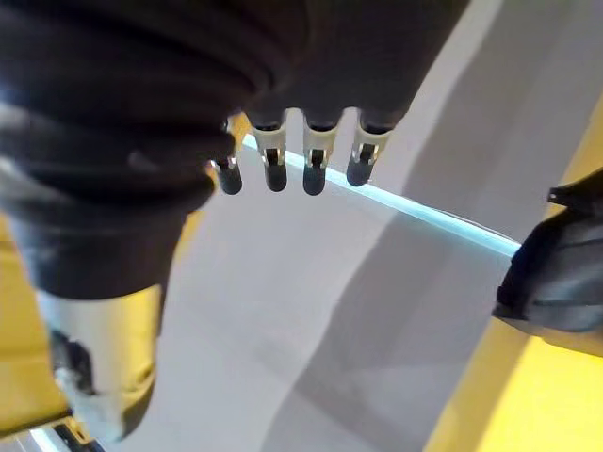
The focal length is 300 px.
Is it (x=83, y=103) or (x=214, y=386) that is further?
(x=214, y=386)

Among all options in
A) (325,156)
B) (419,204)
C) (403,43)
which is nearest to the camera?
(403,43)

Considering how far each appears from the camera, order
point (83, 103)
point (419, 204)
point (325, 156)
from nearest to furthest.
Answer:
point (83, 103), point (325, 156), point (419, 204)

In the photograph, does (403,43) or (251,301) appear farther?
(251,301)

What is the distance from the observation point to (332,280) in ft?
2.503

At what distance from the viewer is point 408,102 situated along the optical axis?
0.096 meters

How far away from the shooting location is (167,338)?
870 millimetres

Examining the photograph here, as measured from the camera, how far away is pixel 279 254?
81.3 cm

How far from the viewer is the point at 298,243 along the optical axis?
803 millimetres

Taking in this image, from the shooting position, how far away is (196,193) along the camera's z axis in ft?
0.219

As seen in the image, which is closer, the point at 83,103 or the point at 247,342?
the point at 83,103

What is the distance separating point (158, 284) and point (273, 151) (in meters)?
0.130

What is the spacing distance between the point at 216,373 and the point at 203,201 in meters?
0.844

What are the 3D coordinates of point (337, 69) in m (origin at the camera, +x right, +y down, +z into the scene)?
(0.014, -0.048, 0.082)

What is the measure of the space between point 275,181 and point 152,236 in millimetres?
184

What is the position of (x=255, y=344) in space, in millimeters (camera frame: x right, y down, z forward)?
(-81, 276, 793)

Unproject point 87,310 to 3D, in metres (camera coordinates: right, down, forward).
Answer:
(-0.040, 0.014, 0.060)

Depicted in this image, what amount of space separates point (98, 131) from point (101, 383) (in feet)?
0.187

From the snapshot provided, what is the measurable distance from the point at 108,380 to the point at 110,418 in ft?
0.058

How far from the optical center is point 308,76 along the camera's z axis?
84 millimetres

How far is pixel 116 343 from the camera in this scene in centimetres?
6.6

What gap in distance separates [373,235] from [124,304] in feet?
2.410

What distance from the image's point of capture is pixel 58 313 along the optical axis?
6.1 centimetres
